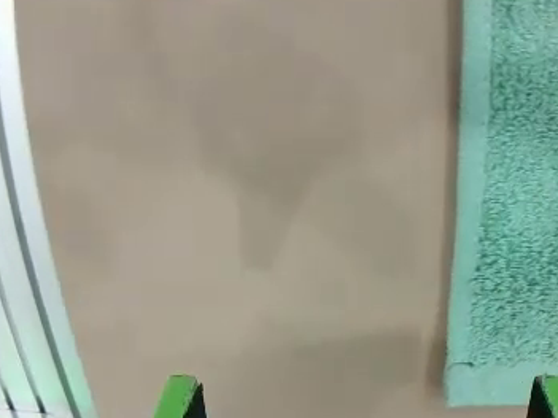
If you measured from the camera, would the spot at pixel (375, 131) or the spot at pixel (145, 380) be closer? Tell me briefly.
The spot at pixel (375, 131) is the nearer one.
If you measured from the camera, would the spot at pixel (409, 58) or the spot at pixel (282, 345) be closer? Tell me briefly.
The spot at pixel (409, 58) is the nearer one.
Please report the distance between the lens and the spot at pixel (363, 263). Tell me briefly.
Somewhere near 170 millimetres.
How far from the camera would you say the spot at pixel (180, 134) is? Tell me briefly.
Roughly 164 millimetres.
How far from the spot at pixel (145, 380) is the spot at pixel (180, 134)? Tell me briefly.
Best guess: 89 millimetres.
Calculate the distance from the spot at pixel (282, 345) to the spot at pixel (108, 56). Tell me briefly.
Close to 104 millimetres.
